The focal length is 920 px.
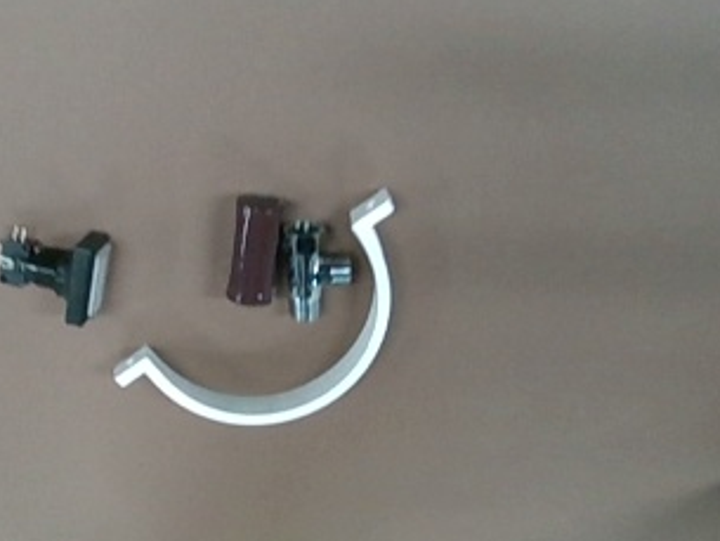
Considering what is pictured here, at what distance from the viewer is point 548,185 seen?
1.835ft

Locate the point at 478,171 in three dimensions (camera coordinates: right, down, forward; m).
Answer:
(0.066, -0.057, 0.550)

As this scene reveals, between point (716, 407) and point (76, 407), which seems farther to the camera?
point (716, 407)

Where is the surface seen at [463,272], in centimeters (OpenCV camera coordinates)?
(6.1, 0.2, 57.1)

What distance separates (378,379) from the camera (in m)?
0.59

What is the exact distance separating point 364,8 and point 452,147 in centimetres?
9.4

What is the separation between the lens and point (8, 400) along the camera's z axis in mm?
562

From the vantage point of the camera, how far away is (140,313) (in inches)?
21.75

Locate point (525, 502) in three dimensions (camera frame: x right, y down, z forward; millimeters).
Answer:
(110, 157, 639)

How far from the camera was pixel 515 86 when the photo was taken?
535 millimetres

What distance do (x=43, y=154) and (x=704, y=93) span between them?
377 millimetres

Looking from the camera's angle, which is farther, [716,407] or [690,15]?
[716,407]

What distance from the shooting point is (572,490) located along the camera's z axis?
64.1 centimetres

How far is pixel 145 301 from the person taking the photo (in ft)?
1.81

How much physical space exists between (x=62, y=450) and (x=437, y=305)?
260 millimetres

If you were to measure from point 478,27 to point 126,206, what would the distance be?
22.1 centimetres

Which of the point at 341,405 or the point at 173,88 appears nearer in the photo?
the point at 173,88

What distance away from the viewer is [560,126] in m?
0.55

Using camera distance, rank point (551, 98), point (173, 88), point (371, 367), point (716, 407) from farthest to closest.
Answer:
1. point (716, 407)
2. point (371, 367)
3. point (551, 98)
4. point (173, 88)

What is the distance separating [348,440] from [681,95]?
285 millimetres

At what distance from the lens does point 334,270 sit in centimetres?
53.9

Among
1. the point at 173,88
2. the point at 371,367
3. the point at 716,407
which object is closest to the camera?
the point at 173,88

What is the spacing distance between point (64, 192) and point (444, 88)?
0.23m
